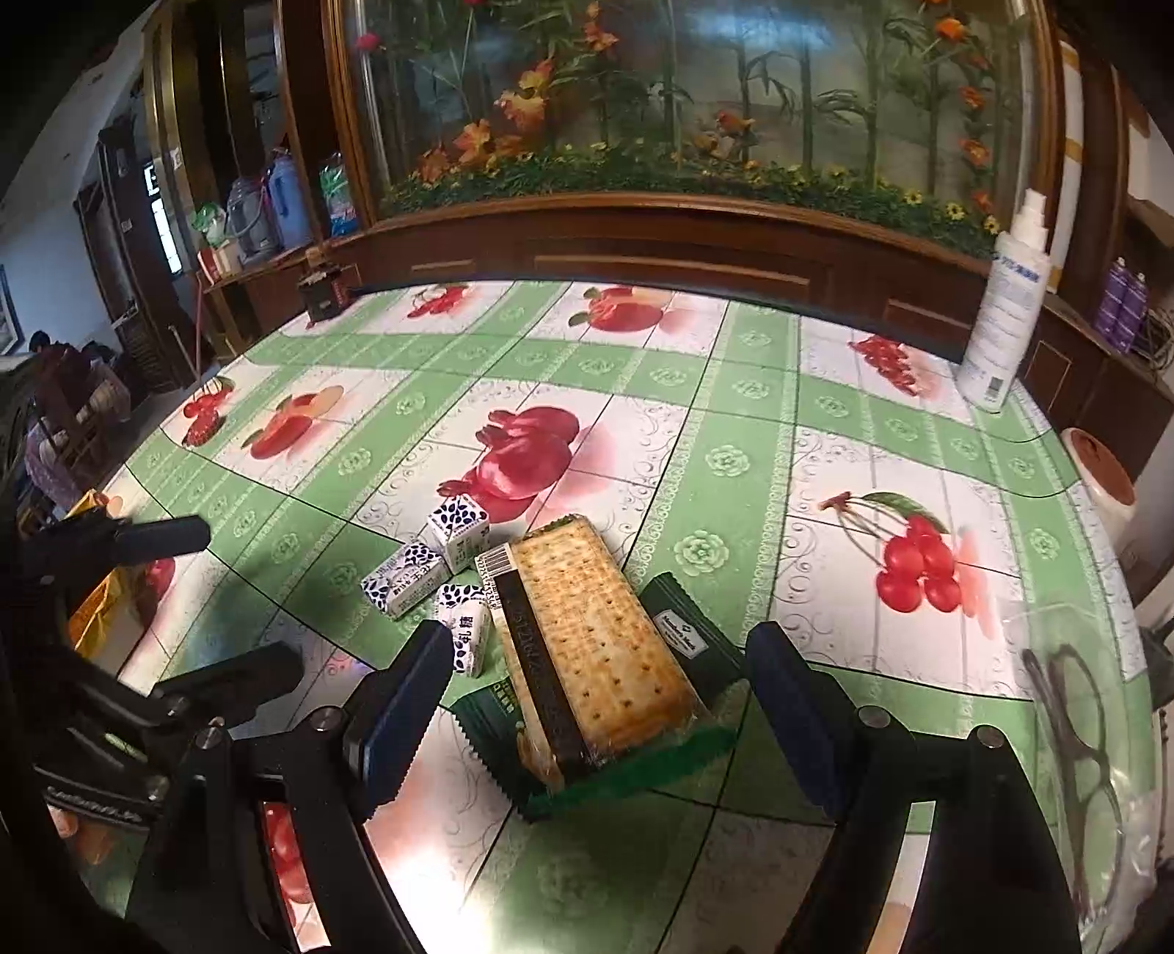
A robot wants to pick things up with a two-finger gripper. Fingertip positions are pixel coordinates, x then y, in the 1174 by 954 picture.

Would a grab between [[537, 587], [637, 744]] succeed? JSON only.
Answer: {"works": false, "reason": "too_narrow"}

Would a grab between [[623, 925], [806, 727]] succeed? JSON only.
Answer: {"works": false, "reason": "misses"}

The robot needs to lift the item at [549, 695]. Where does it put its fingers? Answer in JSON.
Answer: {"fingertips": [[482, 761], [678, 613]]}

